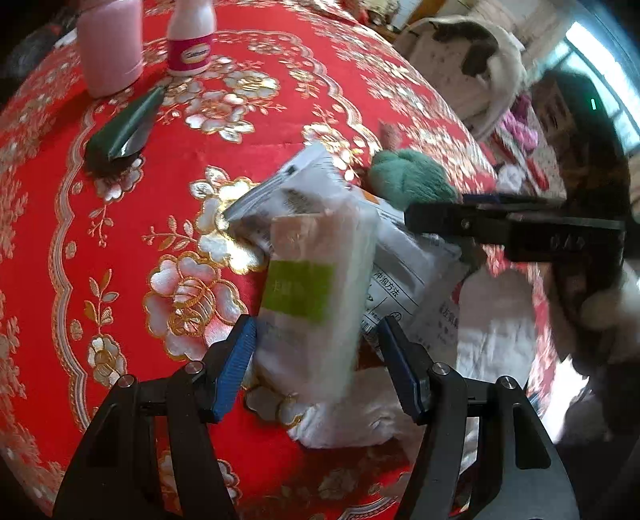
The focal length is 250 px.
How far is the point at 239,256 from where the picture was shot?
13.6cm

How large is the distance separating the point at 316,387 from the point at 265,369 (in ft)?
0.099

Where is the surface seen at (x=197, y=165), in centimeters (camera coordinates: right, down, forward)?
(-8.1, -6.5, 14.4)

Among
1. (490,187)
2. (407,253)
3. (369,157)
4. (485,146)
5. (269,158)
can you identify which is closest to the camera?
(407,253)

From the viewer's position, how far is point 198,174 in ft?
0.469

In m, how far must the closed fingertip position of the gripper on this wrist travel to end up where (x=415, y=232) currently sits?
0.076

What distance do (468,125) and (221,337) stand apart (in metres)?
0.902

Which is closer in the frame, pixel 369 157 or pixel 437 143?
pixel 369 157

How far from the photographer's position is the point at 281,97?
0.194 metres

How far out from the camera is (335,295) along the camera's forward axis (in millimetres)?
96

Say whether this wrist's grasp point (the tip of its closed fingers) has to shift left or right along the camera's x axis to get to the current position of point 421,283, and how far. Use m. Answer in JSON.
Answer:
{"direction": "right", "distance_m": 0.059}

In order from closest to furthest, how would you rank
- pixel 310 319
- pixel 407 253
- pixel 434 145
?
pixel 310 319, pixel 407 253, pixel 434 145

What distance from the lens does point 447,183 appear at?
136 mm

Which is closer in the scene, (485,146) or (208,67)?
(208,67)

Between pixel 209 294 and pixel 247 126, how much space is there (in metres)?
0.133

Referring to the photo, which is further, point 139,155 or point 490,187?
point 490,187

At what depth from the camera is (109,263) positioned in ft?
0.350

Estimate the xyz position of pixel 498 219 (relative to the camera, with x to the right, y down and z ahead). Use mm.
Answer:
(86, -20, 93)

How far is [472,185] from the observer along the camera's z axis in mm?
254

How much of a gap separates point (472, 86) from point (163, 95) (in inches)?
33.37

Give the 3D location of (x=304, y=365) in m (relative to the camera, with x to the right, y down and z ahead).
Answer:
(-0.005, 0.045, 0.100)

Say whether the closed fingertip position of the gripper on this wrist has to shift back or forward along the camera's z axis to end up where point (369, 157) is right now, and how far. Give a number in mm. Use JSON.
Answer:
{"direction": "forward", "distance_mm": 68}

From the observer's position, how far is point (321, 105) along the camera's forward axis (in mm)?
206

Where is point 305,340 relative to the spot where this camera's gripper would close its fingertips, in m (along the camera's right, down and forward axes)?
(-0.004, -0.002, -0.030)

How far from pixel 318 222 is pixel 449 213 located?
7.0cm

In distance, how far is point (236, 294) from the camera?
12.8 centimetres

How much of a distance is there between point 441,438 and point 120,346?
0.147m
